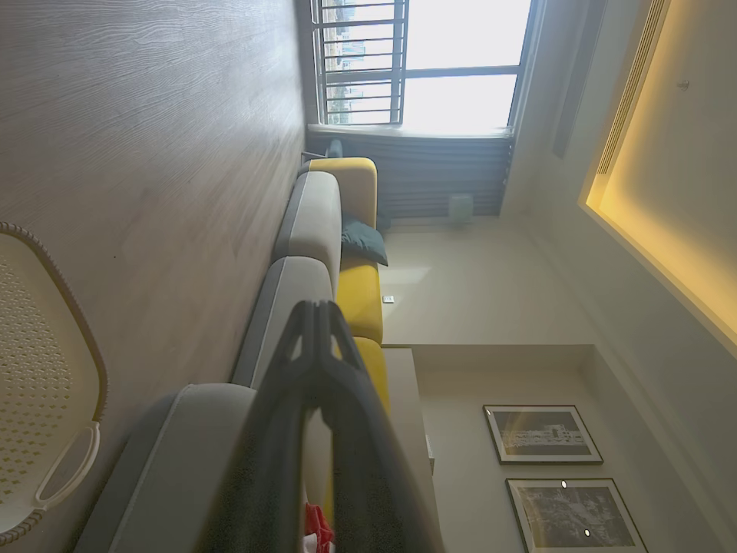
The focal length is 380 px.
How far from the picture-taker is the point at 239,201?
5.030 ft

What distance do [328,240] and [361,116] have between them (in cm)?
209.7

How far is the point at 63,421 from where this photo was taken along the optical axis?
0.442m

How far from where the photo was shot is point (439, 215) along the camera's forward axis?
4.101 metres

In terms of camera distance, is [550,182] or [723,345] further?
[550,182]

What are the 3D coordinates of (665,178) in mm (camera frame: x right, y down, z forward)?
(2132, -710, 2867)

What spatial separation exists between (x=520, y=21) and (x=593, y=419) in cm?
324.7

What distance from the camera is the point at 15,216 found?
0.485 m

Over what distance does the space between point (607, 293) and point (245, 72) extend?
9.518ft

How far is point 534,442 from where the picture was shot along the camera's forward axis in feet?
7.884

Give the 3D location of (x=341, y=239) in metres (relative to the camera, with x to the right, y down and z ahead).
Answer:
(-0.192, -0.251, 2.518)

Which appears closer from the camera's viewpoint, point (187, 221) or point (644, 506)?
point (187, 221)

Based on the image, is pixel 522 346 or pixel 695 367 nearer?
pixel 695 367

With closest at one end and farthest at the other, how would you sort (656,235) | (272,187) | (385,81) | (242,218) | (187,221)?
(187,221) < (242,218) < (272,187) < (656,235) < (385,81)

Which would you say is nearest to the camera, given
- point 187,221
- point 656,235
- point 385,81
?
point 187,221

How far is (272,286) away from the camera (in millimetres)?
1743

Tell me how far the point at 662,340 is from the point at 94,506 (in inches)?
116.45

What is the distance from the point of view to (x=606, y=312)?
9.758 ft

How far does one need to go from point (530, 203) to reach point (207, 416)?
4106 mm

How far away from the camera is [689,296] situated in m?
2.449

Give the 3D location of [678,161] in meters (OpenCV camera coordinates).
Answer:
(2.148, -0.802, 2.759)

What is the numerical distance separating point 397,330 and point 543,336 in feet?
3.358

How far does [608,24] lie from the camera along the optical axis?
3.146 meters
